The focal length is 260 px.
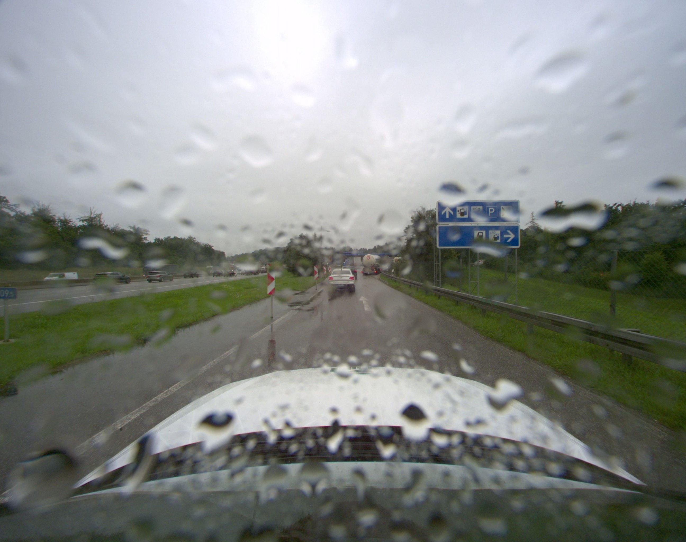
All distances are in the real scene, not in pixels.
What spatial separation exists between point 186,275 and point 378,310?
196 ft

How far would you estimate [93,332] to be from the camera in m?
6.40

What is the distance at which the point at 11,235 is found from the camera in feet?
216

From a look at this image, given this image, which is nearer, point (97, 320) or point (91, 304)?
point (97, 320)

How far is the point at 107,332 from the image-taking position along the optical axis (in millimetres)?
6304

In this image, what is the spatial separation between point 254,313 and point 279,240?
2.47 metres

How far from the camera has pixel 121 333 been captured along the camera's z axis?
6284 mm

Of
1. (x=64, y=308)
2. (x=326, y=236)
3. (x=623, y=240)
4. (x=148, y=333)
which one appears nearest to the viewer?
(x=148, y=333)

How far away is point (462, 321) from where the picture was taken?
732cm

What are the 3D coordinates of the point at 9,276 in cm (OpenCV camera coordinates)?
(-7047, 139, 5343)

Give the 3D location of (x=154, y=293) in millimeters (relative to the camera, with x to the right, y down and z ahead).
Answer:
(-10702, 1300, 14201)

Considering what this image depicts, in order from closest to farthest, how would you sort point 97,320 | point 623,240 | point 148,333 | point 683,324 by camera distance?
point 148,333
point 97,320
point 683,324
point 623,240

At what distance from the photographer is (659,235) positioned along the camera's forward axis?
2086 inches

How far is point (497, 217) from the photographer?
13.9 meters

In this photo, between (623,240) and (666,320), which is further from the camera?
(623,240)

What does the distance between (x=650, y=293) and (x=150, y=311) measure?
58.3 metres

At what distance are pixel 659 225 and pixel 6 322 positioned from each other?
91547mm

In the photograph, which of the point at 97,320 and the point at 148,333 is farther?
the point at 97,320

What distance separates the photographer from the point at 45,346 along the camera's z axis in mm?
5558

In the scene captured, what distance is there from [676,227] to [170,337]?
268 feet

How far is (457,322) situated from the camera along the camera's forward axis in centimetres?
719

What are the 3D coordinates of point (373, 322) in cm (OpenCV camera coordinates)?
(74, 151, 741)

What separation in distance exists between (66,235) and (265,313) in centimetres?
11166
